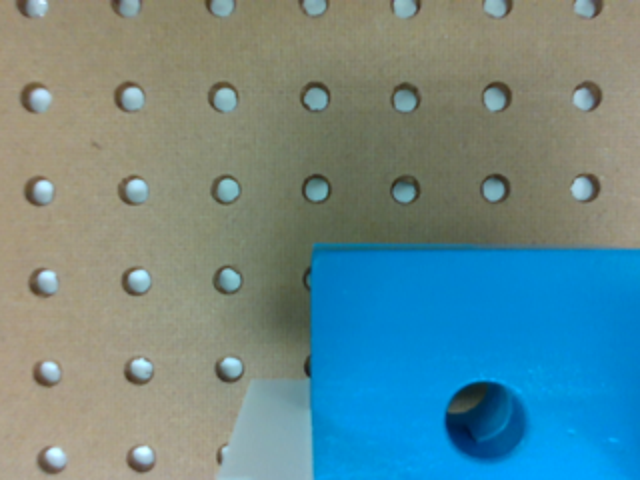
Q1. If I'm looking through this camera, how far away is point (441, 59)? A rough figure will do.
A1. 170 mm

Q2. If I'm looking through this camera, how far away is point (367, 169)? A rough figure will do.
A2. 172 mm

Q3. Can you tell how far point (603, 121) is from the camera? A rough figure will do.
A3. 173 mm

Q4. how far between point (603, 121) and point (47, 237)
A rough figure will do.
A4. 158 mm

